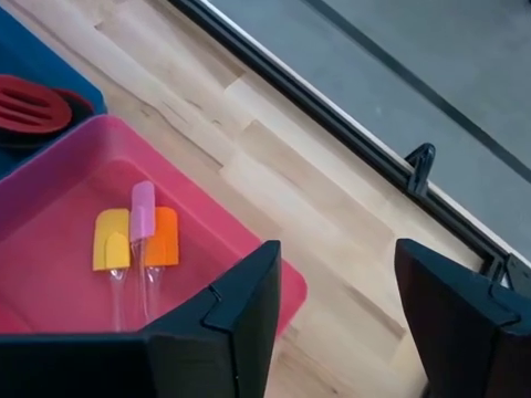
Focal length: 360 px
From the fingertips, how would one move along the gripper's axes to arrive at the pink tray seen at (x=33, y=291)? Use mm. left 261, down 138, forward 173
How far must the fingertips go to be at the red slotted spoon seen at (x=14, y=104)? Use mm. 386
